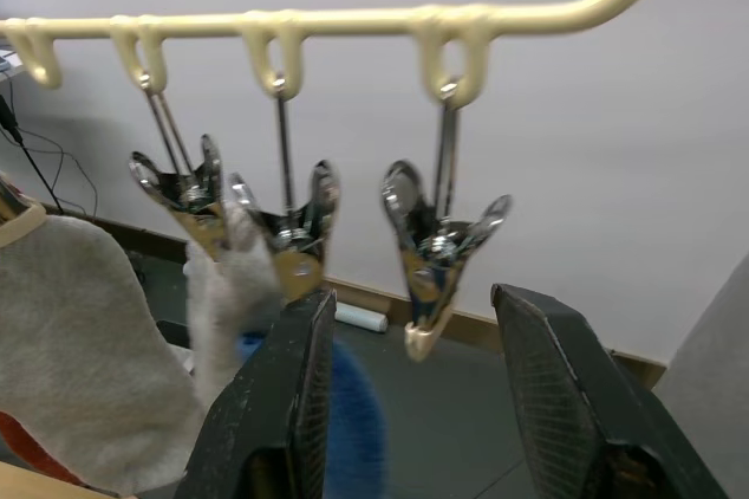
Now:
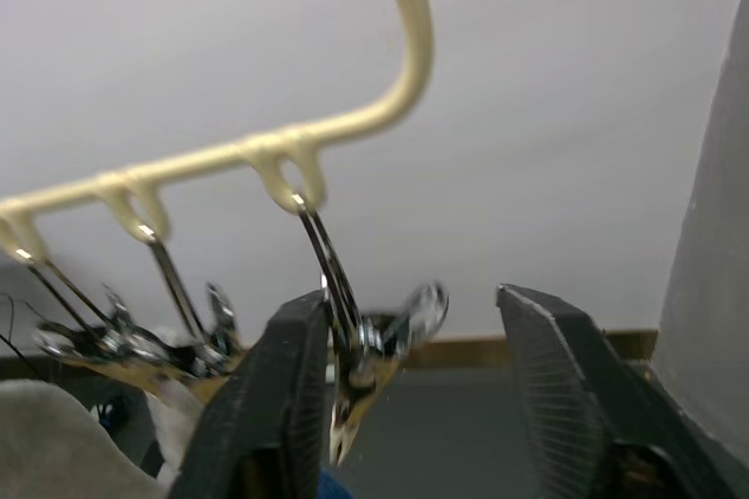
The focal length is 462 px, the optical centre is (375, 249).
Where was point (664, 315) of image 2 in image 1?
[678, 355]
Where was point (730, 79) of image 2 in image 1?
out of view
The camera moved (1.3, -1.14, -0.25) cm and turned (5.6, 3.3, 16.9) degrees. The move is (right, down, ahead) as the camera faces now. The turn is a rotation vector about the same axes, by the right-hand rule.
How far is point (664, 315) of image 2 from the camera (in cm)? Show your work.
Match in image 1: (678, 355)
Lens distortion: small
Without the rotation = (678, 355) rotated by (-5.6, -3.3, -16.9) degrees = (670, 310)
Disparity in x = 670 − 664 = 6 px, too small to triangulate
Depth by eye ≈ 90.4 cm
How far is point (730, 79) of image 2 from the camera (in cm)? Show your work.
Match in image 1: out of view, so can't triangulate
Depth by eye ≈ 66.4 cm
